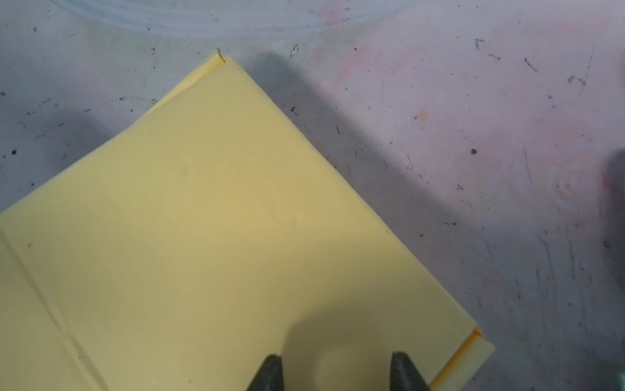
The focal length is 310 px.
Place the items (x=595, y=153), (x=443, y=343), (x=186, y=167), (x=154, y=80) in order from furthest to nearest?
1. (x=154, y=80)
2. (x=595, y=153)
3. (x=186, y=167)
4. (x=443, y=343)

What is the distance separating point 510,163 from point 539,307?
6.8 cm

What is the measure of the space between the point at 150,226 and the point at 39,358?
0.051 meters

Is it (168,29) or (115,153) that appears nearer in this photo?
(115,153)

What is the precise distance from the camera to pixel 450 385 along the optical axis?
0.099m

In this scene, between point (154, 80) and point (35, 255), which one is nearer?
point (35, 255)

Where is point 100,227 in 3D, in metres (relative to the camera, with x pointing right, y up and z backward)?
(-0.078, -0.011, -0.121)

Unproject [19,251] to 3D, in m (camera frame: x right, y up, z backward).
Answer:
(-0.106, -0.019, -0.120)

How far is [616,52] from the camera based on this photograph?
0.162m

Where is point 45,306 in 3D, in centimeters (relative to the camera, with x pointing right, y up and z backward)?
(-9.2, -3.6, -11.4)

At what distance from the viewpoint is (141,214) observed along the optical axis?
0.121 meters

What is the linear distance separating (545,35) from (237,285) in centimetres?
20.8

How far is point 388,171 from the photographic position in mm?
165

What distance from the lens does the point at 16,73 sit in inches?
8.43

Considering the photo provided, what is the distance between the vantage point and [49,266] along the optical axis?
0.387ft

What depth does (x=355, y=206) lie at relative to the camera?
116 mm

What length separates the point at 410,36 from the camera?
18.2cm

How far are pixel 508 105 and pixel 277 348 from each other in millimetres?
164

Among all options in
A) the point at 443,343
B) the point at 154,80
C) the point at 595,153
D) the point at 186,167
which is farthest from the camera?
the point at 154,80

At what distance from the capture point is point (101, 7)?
0.716 ft

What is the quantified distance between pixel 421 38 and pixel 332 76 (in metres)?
0.058

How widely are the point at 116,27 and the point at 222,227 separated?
177 millimetres

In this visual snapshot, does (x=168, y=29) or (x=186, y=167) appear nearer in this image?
(x=186, y=167)
